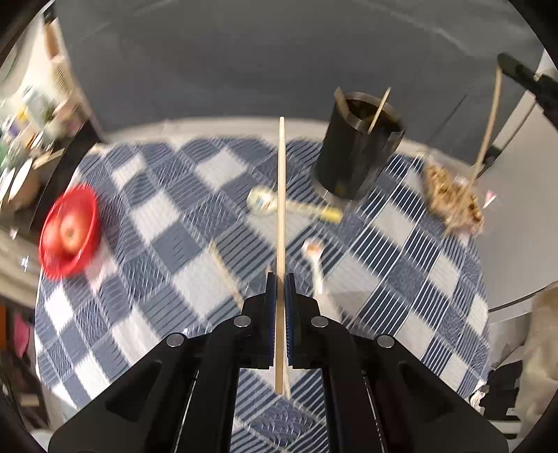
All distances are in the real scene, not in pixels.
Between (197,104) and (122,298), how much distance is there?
41.9 centimetres

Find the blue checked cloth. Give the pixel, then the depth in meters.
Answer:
(167, 223), 0.323 meters

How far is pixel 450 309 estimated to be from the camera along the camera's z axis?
0.285 meters

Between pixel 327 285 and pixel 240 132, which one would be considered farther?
pixel 240 132

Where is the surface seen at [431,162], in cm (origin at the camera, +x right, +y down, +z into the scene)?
(36.3, -15.1, 39.7)

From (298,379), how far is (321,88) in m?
0.511

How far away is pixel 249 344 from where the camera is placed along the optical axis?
7.1cm

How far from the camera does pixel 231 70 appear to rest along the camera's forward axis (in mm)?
334

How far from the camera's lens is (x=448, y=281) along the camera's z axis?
311 mm

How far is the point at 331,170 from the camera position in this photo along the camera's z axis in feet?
1.026

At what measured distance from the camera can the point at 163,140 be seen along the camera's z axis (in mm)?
412

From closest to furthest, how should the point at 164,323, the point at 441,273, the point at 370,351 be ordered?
1. the point at 370,351
2. the point at 164,323
3. the point at 441,273

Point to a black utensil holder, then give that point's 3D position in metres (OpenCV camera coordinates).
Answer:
(357, 146), at (0.101, -0.103, 0.248)

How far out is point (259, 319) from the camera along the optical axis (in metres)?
0.083

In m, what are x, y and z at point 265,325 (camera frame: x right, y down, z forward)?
(-0.005, 0.040, 0.080)

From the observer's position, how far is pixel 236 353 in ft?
0.208

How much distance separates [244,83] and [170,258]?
36.0cm

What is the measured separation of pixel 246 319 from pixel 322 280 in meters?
0.239

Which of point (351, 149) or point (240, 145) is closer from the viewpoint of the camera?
point (351, 149)

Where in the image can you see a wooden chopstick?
(280, 195)

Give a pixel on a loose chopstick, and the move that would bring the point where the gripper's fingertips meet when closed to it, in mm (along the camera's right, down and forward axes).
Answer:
(225,270), offset (-76, 28, 168)
